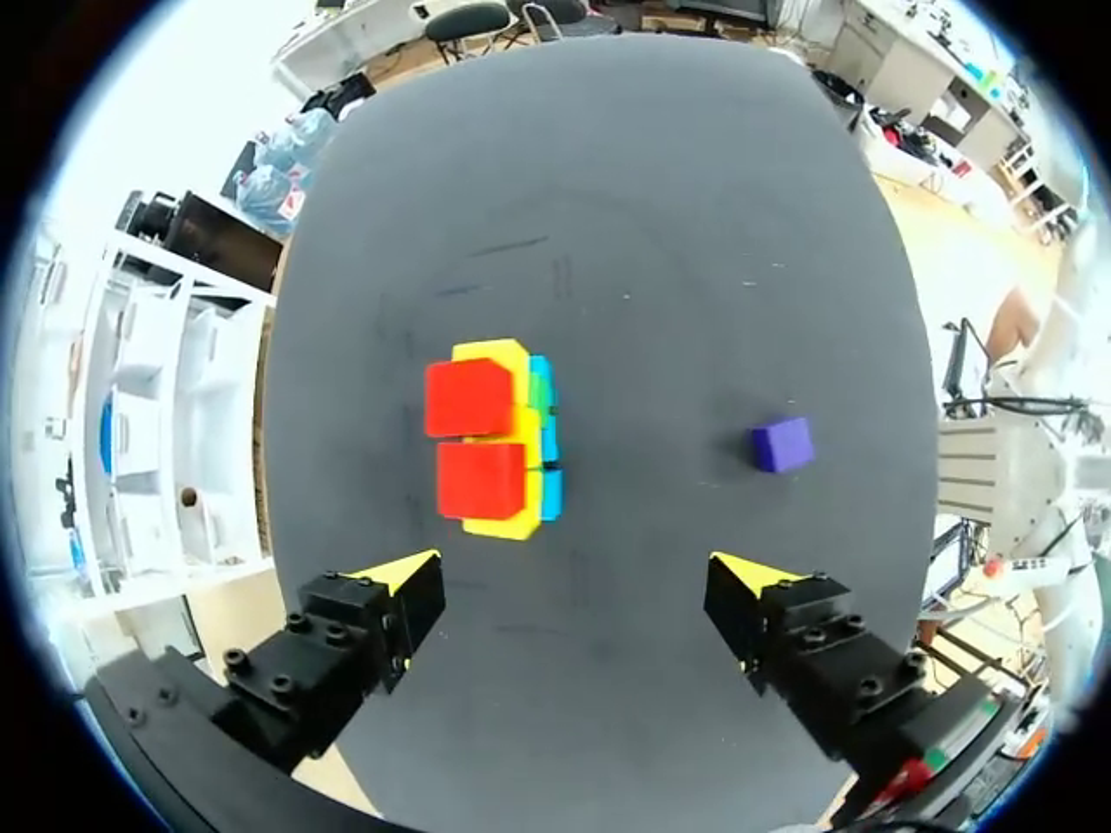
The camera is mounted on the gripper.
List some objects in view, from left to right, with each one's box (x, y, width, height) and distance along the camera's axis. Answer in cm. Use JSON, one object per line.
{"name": "red block", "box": [425, 357, 87, 80], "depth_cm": 13.8}
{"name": "red block", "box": [437, 443, 89, 76], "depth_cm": 13.5}
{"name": "yellow block", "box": [451, 338, 78, 68], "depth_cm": 17.2}
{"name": "yellow block", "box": [462, 470, 81, 70], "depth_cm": 16.3}
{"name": "yellow block", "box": [463, 406, 79, 63], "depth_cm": 18.0}
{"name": "green block", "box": [529, 373, 21, 56], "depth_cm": 21.1}
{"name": "blue block", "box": [540, 470, 22, 52], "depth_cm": 22.7}
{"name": "blue block", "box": [540, 416, 19, 47], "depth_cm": 23.7}
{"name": "purple cube", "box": [752, 416, 62, 58], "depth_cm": 20.2}

